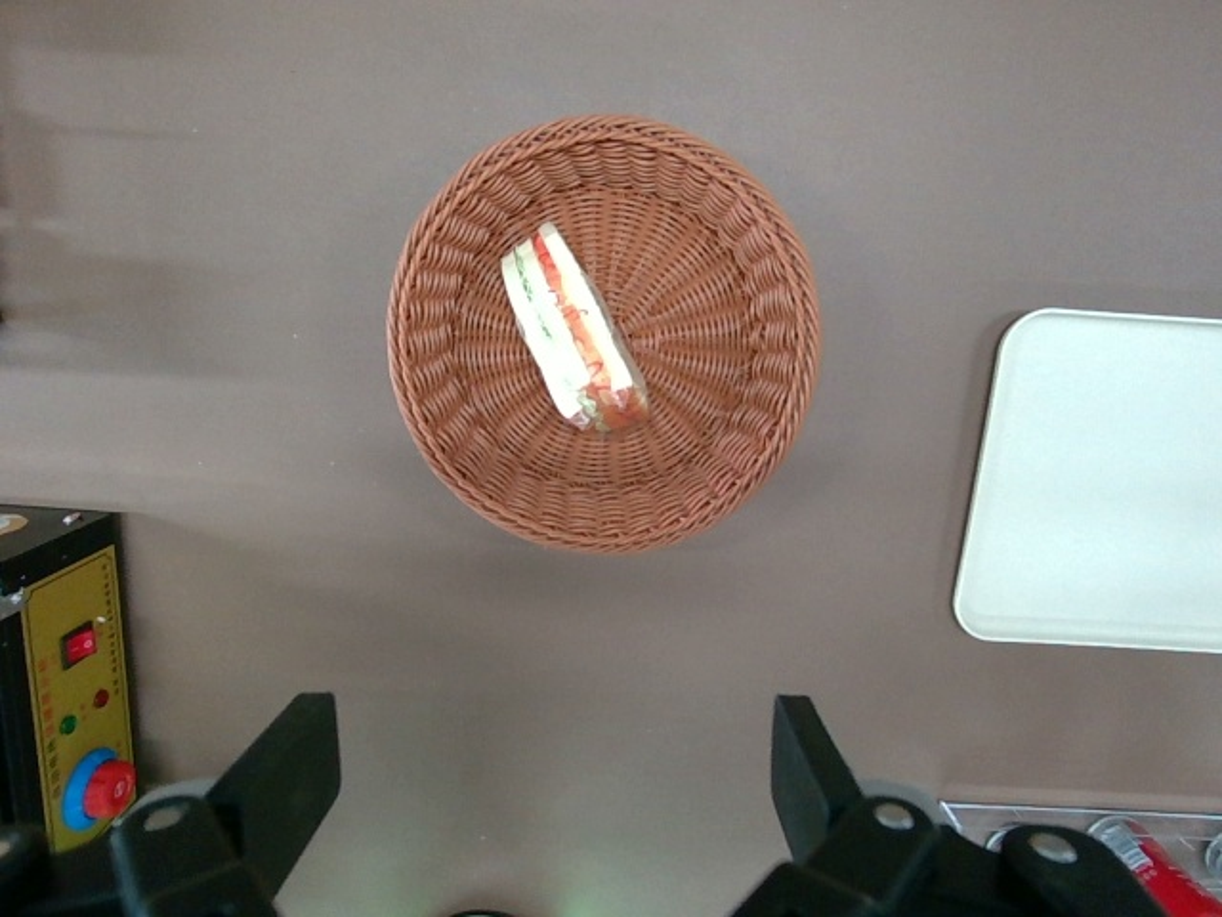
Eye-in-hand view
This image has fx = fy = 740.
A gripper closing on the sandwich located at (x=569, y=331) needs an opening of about 2.0 in.
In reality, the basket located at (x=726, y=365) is 11.5 in wide.
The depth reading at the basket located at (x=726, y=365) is 21.4 in.
